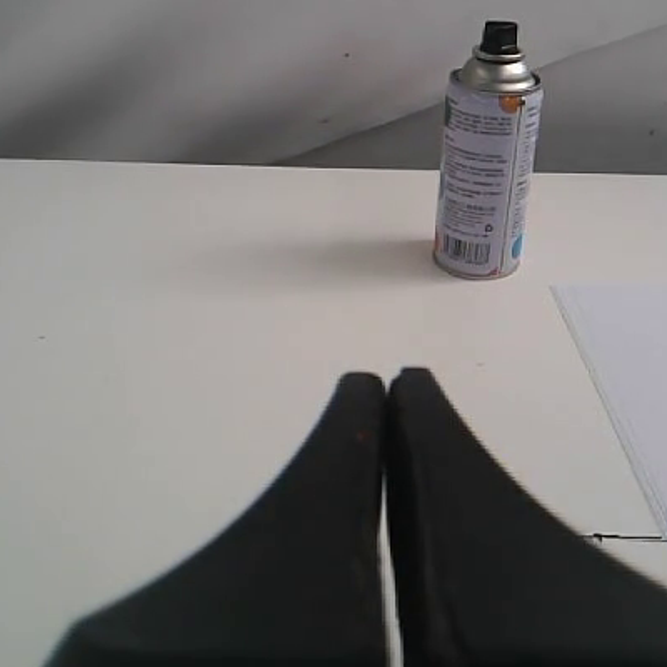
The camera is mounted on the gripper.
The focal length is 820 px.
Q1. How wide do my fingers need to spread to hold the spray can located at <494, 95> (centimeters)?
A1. Roughly 5.7 cm.

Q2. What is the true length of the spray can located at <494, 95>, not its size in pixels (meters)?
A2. 0.164 m, roughly.

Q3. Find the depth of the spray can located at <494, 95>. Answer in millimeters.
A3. Its depth is about 484 mm.

